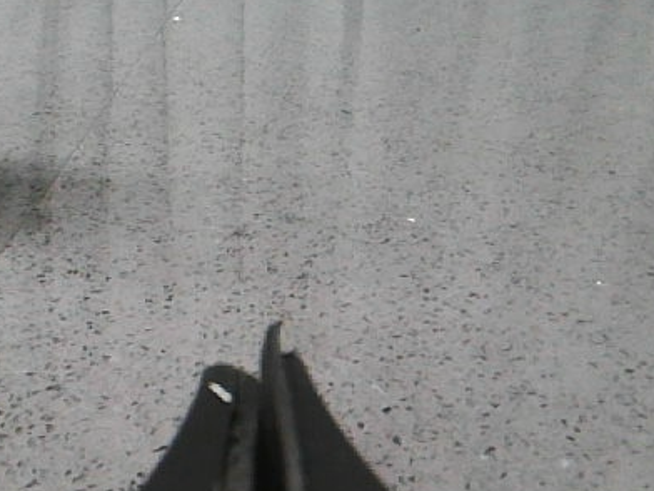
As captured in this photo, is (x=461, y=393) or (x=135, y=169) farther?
(x=135, y=169)

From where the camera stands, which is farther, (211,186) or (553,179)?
(553,179)

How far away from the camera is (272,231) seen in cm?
31.1

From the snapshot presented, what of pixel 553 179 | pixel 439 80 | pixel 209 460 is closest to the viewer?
pixel 209 460

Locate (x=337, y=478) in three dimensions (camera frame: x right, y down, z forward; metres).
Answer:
(0.001, 0.023, 0.084)

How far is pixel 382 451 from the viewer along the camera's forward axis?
8.57 inches

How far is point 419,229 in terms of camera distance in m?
0.319

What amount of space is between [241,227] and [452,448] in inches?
4.97

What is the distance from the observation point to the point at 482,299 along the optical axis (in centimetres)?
28.0

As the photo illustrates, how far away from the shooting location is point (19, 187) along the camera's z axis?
0.329 m

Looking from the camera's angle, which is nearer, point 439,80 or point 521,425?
point 521,425

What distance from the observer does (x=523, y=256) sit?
30.6cm

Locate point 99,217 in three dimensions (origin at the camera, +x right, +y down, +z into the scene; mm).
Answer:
(-88, -10, 312)

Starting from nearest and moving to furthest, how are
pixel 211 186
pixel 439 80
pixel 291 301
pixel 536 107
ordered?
pixel 291 301, pixel 211 186, pixel 536 107, pixel 439 80

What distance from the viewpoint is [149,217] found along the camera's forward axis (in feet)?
1.030

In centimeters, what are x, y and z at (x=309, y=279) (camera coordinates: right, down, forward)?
(-0.6, 1.2, 28.3)

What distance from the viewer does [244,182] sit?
1.128 feet

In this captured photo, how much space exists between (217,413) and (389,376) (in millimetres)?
150

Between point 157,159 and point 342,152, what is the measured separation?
0.276ft

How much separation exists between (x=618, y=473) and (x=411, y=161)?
0.184 m

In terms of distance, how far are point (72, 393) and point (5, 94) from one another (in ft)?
0.814

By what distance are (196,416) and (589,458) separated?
15.3 centimetres

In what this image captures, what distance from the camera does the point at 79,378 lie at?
23.2 cm
